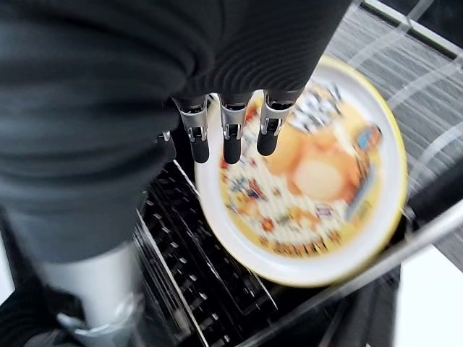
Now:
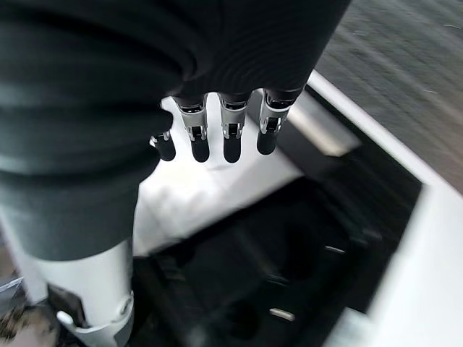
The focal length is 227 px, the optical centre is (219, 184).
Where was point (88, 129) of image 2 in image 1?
on the gripper
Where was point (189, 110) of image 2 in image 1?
on the gripper
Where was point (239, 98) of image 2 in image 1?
on the gripper
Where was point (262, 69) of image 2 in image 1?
on the gripper
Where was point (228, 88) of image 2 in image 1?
on the gripper
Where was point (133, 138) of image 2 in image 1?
on the gripper
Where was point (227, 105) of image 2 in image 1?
on the gripper
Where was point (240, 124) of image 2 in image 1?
on the gripper
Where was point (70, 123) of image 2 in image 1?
on the gripper
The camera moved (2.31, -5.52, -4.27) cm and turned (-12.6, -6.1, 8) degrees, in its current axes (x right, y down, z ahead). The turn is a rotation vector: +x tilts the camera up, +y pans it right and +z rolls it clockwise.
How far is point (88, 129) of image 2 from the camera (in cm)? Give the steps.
Same point in image 1: it moves with the camera, so can't triangulate
Depth by eye ≈ 4.0 cm
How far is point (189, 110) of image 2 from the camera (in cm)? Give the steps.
Same point in image 1: it moves with the camera, so can't triangulate
Depth by eye ≈ 13.8 cm
